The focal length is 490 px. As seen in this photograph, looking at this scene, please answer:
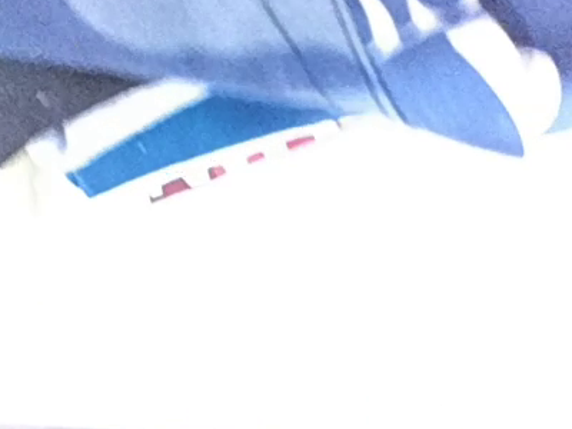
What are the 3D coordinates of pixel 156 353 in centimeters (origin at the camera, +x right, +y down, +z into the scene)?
(-4.9, 5.1, 17.4)

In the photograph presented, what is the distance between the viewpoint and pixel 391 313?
0.16 meters

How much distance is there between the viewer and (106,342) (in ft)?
0.59

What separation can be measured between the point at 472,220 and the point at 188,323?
0.350 feet

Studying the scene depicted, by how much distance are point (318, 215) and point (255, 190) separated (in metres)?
0.03

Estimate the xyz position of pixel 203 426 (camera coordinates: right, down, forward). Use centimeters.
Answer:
(-3.1, 7.7, 16.5)

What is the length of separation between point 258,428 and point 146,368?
48 millimetres

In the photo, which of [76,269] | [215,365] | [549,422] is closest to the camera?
[549,422]

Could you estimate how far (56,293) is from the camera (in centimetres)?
18.9

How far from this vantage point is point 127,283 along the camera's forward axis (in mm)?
181

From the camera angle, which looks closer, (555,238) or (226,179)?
(555,238)

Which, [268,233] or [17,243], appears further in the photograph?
[17,243]

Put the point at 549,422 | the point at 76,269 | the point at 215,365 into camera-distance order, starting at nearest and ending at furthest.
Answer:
the point at 549,422
the point at 215,365
the point at 76,269

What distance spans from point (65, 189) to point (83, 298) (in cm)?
4.8

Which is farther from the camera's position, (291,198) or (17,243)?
(17,243)

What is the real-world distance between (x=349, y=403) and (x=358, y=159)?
84 millimetres

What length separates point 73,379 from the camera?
0.594 feet

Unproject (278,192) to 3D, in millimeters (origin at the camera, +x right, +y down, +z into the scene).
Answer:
(-3, -8, 173)

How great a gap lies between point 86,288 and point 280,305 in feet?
0.27

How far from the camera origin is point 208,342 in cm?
17.0

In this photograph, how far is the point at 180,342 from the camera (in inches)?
6.78

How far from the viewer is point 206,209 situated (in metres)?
0.18

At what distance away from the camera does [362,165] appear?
16.8 centimetres
